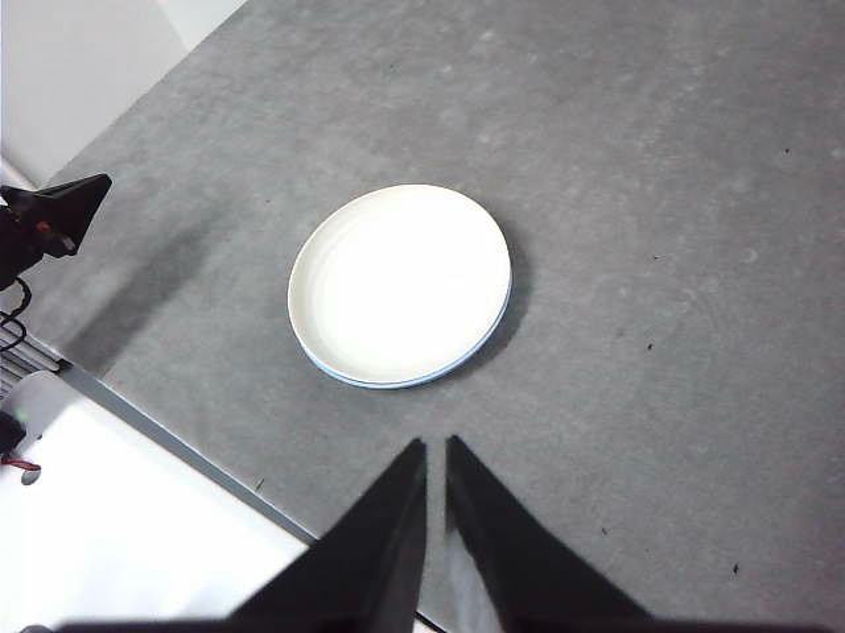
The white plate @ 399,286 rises 30mm from the table.
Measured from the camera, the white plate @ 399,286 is 546mm away.
